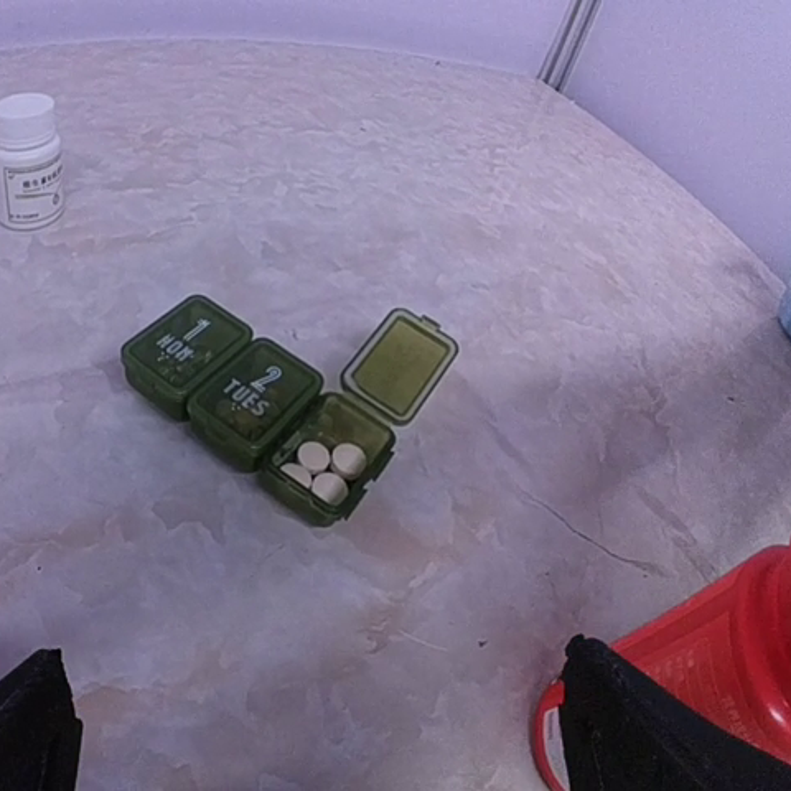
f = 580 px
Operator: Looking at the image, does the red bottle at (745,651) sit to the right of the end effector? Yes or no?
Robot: yes
